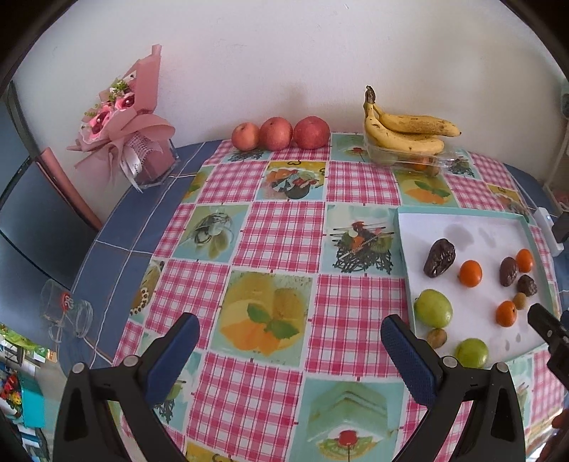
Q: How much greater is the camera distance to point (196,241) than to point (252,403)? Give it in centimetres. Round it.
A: 15
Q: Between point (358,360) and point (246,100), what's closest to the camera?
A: point (358,360)
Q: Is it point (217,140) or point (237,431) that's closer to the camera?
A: point (237,431)
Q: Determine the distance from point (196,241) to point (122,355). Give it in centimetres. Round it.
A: 24
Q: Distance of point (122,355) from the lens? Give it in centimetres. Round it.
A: 25
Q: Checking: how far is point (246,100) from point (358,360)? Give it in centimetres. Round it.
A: 59
